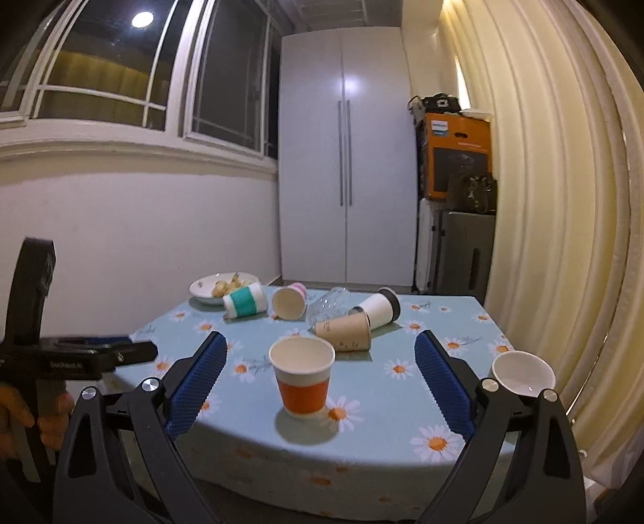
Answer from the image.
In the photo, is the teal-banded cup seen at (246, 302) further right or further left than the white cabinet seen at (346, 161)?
left
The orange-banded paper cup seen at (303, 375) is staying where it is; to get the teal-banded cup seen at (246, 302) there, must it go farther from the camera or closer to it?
closer
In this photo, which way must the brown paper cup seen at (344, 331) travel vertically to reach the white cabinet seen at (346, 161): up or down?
up
